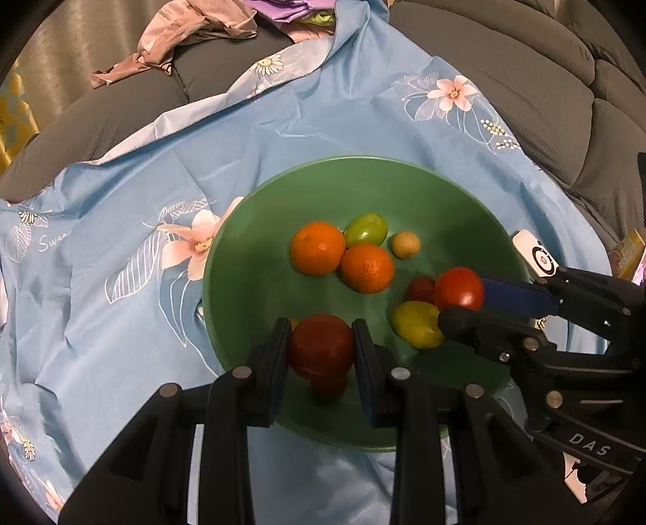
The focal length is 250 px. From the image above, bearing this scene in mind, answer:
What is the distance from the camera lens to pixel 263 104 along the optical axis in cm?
39.3

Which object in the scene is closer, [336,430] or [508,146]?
[336,430]

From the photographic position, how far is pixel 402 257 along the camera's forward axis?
215 millimetres

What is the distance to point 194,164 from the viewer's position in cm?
31.0

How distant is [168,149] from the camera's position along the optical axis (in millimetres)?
355

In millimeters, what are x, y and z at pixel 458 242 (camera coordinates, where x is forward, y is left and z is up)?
(190, -116, 18)

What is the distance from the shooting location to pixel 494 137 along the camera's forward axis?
1.130 ft

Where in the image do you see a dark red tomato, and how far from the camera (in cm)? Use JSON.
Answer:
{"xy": [321, 347], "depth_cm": 9.8}

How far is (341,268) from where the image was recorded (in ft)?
0.632

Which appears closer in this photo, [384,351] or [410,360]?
[384,351]

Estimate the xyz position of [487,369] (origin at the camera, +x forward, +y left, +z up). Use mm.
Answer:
(111, -95, -61)

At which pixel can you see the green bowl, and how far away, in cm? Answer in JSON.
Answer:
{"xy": [283, 194], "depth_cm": 18.5}

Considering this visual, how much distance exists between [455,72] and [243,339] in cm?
63.6

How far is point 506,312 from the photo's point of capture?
108 millimetres

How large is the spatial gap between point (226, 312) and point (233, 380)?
0.232 ft

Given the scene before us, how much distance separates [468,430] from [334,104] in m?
0.527

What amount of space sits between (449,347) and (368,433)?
101 millimetres

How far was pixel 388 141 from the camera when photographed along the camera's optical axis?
1.139ft
